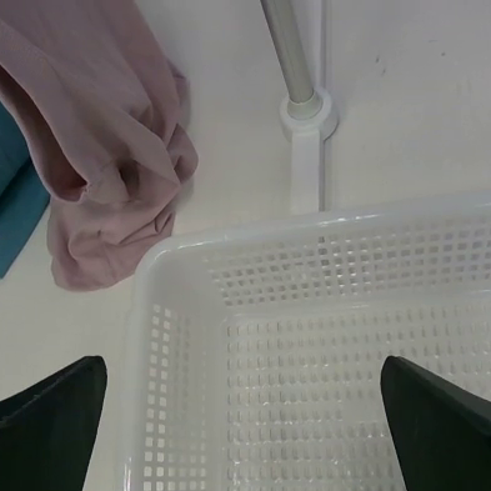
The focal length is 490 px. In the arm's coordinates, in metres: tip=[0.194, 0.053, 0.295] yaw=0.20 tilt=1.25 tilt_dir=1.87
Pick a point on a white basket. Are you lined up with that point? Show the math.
White basket: pixel (262, 486)
Going straight down, the gripper lands at: (341, 446)
Offset right in the image: about -0.069 m
Offset up in the image: about -0.031 m
Image right, in the arm's axes = (cos(yaw), sin(yaw)) = (cos(0.20), sin(0.20)) = (0.980, 0.199)
Image up, in the arm's axes = (-sin(yaw), cos(yaw)) = (-0.199, 0.980)
Move = offset right * image right + offset up * image up = -0.069 * (0.980, 0.199) + (-0.031) * (-0.199, 0.980) = (-0.061, -0.044) m
Target = tip + move = (0.194, 0.053) + (-0.061, -0.044) = (0.133, 0.009) m
Length of the move = sqrt((-0.061)^2 + (-0.044)^2) = 0.075 m
Lined up (within 0.02 m)? 0.075 >= 0.02, so no
